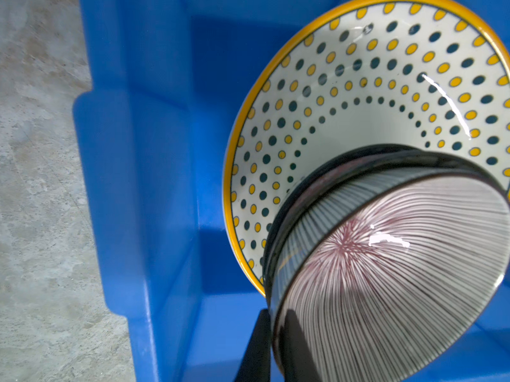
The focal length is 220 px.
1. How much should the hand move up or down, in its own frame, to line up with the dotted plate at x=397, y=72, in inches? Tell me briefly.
It's 3.6 inches up.
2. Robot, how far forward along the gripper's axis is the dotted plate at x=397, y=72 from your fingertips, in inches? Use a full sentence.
In the pointing direction, the distance still to close between the jaws and the dotted plate at x=397, y=72 is 3.9 inches.
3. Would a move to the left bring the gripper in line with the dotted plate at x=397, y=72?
no
